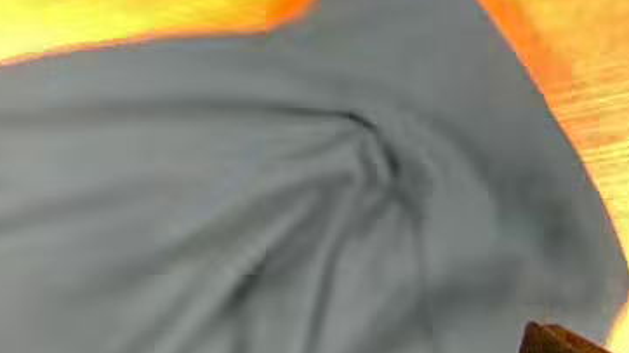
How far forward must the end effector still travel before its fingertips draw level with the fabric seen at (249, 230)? ~18.2 cm.
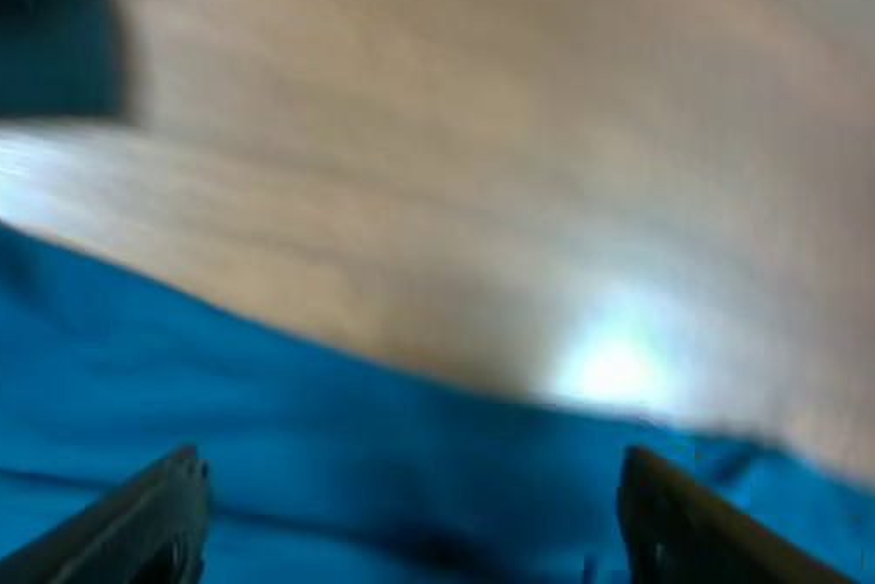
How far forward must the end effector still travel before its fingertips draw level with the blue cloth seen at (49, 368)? ~13.6 cm.
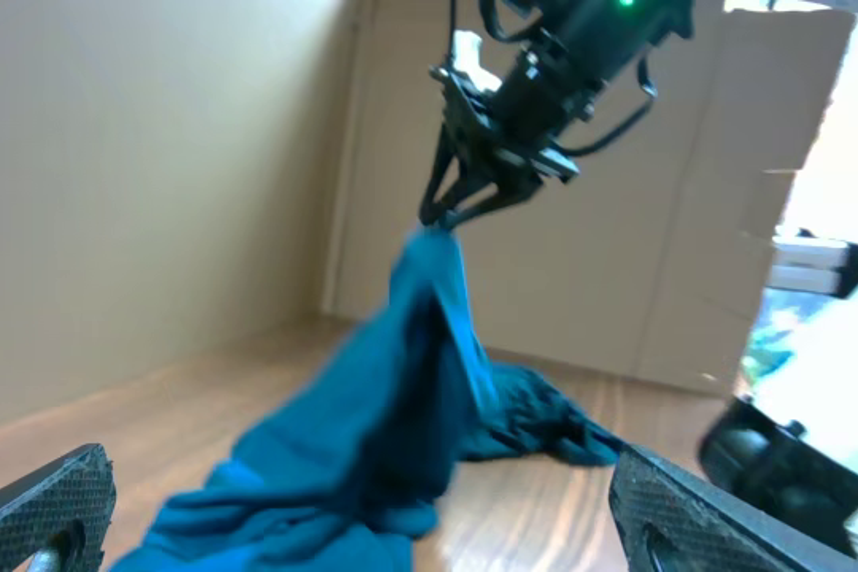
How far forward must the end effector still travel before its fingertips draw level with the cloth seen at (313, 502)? ~21.3 cm.
